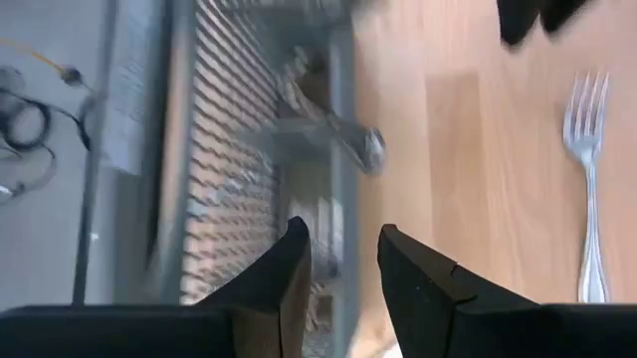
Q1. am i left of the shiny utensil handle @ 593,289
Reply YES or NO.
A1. YES

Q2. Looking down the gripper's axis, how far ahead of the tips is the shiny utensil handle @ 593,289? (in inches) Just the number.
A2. 4.4

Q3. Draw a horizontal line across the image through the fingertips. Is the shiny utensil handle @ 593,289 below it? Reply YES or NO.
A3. YES

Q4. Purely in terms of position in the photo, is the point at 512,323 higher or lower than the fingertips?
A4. lower

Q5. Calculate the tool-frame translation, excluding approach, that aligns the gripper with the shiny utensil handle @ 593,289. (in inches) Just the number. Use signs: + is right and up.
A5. 8.1, -4.3

